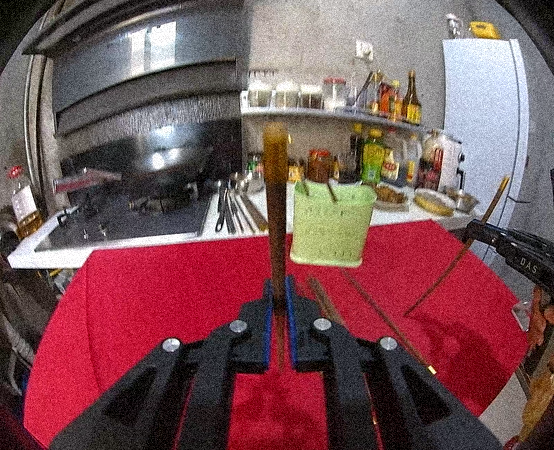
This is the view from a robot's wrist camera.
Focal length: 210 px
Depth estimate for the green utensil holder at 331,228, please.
352 millimeters.
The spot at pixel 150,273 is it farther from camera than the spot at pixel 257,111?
No.
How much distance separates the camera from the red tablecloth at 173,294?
315 millimeters.
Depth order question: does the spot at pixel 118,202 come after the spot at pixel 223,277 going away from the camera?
Yes.
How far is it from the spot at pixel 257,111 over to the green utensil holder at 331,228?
474 millimeters.
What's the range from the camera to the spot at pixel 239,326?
72 millimeters.
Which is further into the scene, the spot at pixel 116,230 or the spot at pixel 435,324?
The spot at pixel 116,230.
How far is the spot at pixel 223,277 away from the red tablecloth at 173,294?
93 millimeters.
